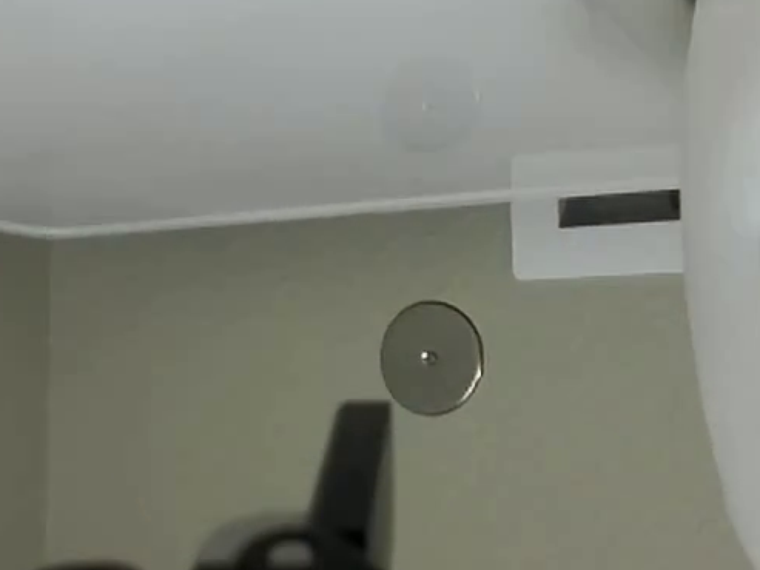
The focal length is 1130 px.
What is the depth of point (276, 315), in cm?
102.6
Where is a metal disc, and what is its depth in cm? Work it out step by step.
Pixel: (433, 348)
Opposite edges: (432, 302), (432, 415)
Size in the image = 415 - 302 = 113 px
Real size: about 9.7 cm
Depth = focal length * real size / size in the image = 1130 * 9.7 / 113 = 97.0 cm
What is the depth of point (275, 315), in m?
1.026
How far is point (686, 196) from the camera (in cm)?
29.9
